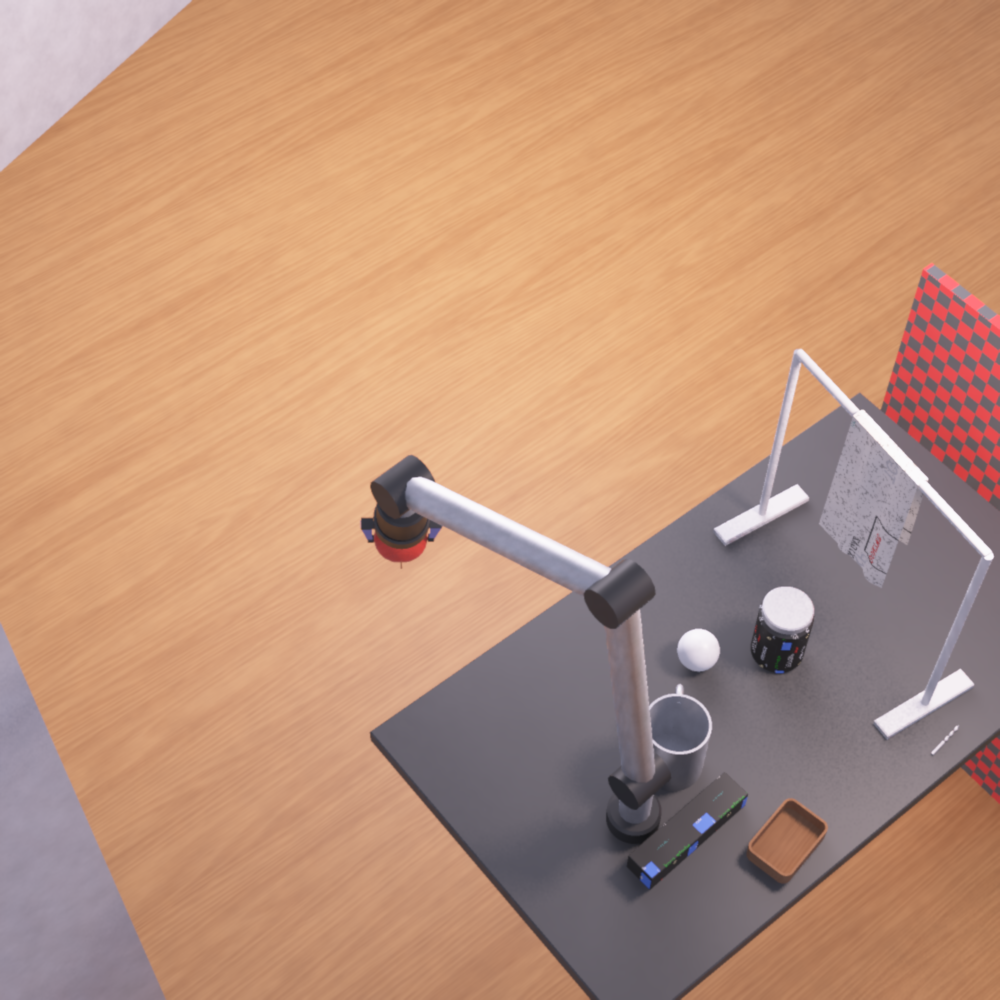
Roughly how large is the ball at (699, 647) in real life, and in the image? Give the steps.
Physical size ≈ 5.9 cm
Edges: (699, 629), (699, 670)
Size in the image = 670 - 629 = 41 px
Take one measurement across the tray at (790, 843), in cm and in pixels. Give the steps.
Physical size ≈ 7.2 cm
Edges: (766, 823), (807, 857)
Size in the image = sqrt((807 - 766)^2 + (857 - 823)^2) = 53 px
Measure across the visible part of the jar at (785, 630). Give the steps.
Physical size ≈ 7.5 cm
Edges: (756, 623), (809, 636)
Size in the image = sqrt((809 - 756)^2 + (636 - 623)^2) = 55 px
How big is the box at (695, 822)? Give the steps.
Physical size ≈ 19.0 cm
Edges: (636, 875), (737, 785)
Size in the image = sqrt((737 - 636)^2 + (875 - 785)^2) = 135 px
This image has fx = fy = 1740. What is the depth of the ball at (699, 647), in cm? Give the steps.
Distance from the camera = focal length * physical size / size in the image = 1740 * 5.9 / 41 = 250.4 cm
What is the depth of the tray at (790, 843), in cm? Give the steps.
Distance from the camera = focal length * physical size / size in the image = 1740 * 7.2 / 53 = 236.4 cm
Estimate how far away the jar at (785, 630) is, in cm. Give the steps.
Distance from the camera = focal length * physical size / size in the image = 1740 * 7.5 / 55 = 237.3 cm
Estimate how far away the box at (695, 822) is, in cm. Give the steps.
Distance from the camera = focal length * physical size / size in the image = 1740 * 19.0 / 135 = 244.9 cm
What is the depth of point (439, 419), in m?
3.876
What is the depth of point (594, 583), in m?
2.002
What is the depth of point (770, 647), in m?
2.473
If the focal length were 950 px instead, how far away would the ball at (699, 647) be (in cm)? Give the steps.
Distance from the camera = focal length * physical size / size in the image = 950 * 5.9 / 41 = 136.7 cm
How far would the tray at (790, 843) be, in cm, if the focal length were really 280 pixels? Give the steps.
Distance from the camera = focal length * physical size / size in the image = 280 * 7.2 / 53 = 38.0 cm
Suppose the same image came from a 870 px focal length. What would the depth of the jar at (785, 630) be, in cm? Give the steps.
Distance from the camera = focal length * physical size / size in the image = 870 * 7.5 / 55 = 118.6 cm
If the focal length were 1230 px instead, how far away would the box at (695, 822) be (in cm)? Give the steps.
Distance from the camera = focal length * physical size / size in the image = 1230 * 19.0 / 135 = 173.1 cm
